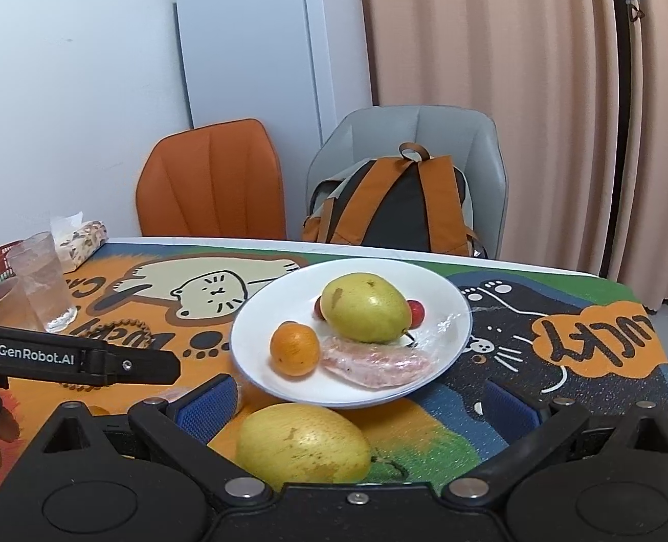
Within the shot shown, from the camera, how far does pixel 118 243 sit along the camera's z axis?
0.705m

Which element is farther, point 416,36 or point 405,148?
point 416,36

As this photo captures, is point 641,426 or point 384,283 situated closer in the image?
point 641,426

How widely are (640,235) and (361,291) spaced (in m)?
1.503

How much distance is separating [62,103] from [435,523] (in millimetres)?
1153

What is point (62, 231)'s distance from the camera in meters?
0.629

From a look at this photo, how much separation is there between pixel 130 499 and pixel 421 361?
25.1cm

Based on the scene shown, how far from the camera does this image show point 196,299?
0.460 metres

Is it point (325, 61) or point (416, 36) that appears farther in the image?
point (416, 36)

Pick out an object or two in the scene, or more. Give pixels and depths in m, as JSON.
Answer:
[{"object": "orange chair", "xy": [211, 184], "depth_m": 1.139}, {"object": "yellow pear", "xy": [303, 447], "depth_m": 0.192}, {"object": "backpack", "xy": [398, 204], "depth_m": 0.729}, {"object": "plate", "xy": [254, 337], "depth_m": 0.332}]

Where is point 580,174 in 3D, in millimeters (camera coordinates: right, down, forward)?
(937, -383, 1208)

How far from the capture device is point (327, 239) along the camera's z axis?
0.763 metres

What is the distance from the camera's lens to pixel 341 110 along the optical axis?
1.086 meters

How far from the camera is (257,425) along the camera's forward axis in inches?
8.21

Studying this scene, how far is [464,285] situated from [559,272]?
130 mm

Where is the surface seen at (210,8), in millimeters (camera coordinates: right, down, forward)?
(-414, -854, 977)

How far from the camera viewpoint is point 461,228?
0.674 meters

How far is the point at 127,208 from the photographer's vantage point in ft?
3.429
